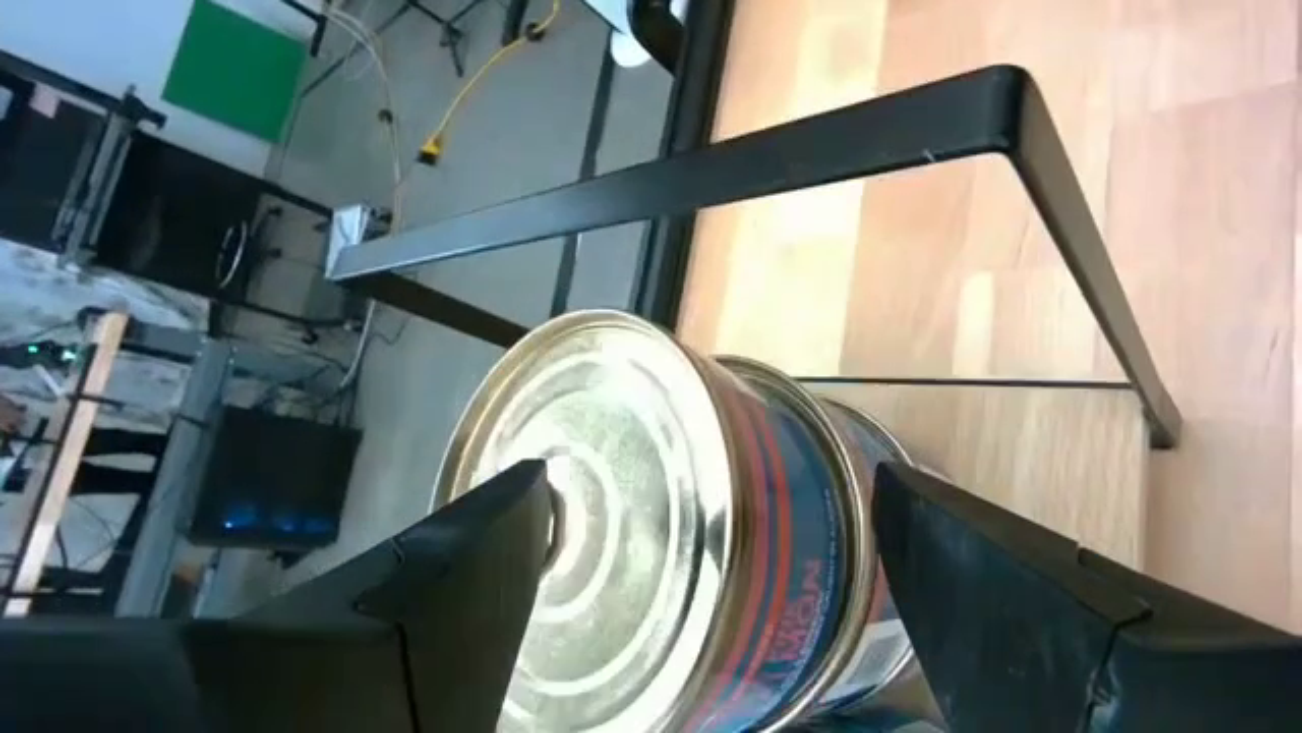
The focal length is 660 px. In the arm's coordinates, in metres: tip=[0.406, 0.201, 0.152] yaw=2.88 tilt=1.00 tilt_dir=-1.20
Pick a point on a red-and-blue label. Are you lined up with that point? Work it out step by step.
Red-and-blue label: pixel (800, 548)
Spot straight below the gripper: (718, 487)
Gap right in the image ≈ 0.008 m
Gap up in the image ≈ -0.010 m
Image right, in the arm's axes = (cos(yaw), sin(yaw)) = (cos(2.88), sin(2.88)) = (-0.966, 0.259)
Image up, in the arm's axes = (-sin(yaw), cos(yaw)) = (-0.259, -0.966)
Move = gap right × image right + gap up × image up = 0.008 × (-0.966, 0.259) + (-0.010) × (-0.259, -0.966) = (-0.005, 0.012) m
Goal = tip + move = (0.406, 0.201) + (-0.005, 0.012) = (0.401, 0.213) m
Distance to move = √((-0.005)² + 0.012²) = 0.013 m
Lined up (within 0.02 m)? 0.013 < 0.02, so yes
